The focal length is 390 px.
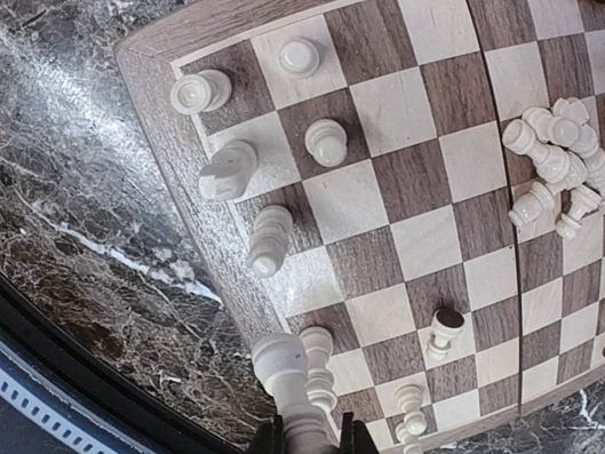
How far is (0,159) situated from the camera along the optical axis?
176mm

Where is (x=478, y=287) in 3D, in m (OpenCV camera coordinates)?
(0.088, 0.030, 0.180)

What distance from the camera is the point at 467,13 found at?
5.24 inches

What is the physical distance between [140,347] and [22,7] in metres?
0.209

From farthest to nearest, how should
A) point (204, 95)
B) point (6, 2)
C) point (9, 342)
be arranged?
point (9, 342) → point (6, 2) → point (204, 95)

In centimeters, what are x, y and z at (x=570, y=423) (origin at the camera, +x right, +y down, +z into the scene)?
(24.6, 17.9, 27.0)

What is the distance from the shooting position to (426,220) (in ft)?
0.547

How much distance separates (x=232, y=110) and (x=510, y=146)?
11.3 cm

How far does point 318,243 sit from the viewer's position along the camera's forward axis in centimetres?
17.1

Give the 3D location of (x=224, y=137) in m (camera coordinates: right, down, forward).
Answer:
(-0.031, -0.036, 0.153)

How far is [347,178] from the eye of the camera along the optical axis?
0.160m

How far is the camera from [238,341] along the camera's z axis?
0.724 feet

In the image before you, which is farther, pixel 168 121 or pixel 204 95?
pixel 168 121

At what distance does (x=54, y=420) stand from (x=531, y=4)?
1.352 feet

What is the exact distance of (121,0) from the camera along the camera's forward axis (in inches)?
5.93

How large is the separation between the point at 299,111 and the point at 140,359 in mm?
182

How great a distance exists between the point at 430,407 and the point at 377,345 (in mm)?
65

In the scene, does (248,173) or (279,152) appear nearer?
(248,173)

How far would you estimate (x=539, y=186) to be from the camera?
0.490ft

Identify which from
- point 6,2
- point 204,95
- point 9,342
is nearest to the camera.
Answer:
point 204,95

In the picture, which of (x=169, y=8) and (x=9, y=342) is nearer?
(x=169, y=8)

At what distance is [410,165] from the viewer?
0.158 metres
